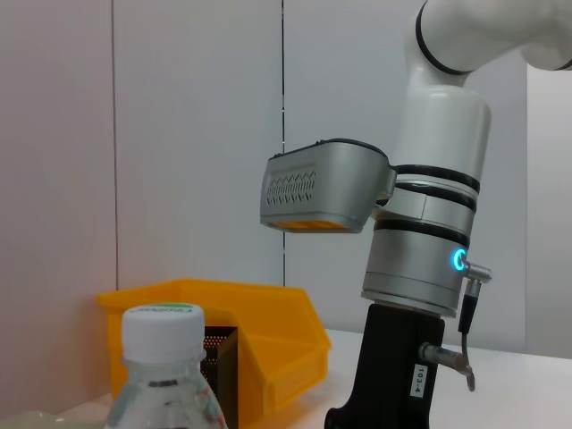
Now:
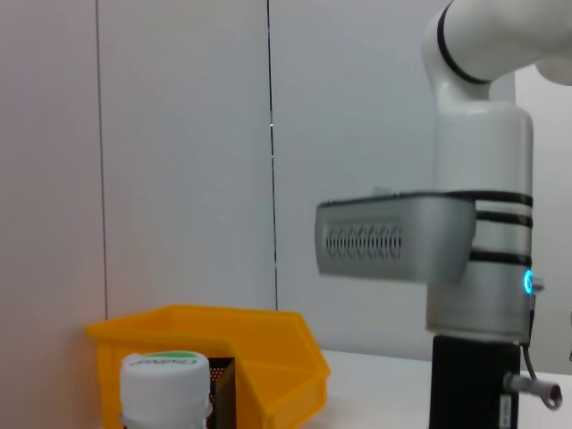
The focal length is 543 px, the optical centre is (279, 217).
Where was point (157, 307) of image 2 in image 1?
[166, 281]
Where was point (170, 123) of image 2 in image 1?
[182, 102]
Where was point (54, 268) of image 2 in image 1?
[67, 238]
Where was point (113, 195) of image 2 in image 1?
[125, 170]
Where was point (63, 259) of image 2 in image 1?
[76, 230]
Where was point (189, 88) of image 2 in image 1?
[202, 67]
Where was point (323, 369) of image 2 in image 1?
[324, 344]
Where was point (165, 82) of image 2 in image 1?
[179, 61]
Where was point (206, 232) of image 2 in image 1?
[216, 210]
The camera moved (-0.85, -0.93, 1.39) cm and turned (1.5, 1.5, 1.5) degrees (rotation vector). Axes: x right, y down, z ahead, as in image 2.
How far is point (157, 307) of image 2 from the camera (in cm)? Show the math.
In image 1: (166, 281)
Lens distortion: small
With the camera's turn undone = (166, 281) rotated by (-1.5, -1.5, -1.5) degrees = (153, 299)
Parallax in y = 299 - 307 = -8 px, too small to triangulate
Depth by eye ≈ 69.4 cm
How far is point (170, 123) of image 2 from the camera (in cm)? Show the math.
In image 1: (182, 102)
Lens distortion: small
With the camera's turn undone = (182, 102) rotated by (-1.5, -1.5, -1.5) degrees = (165, 119)
Parallax in x = 165 - 170 = -5 px, too small to triangulate
Depth by eye ≈ 72.2 cm
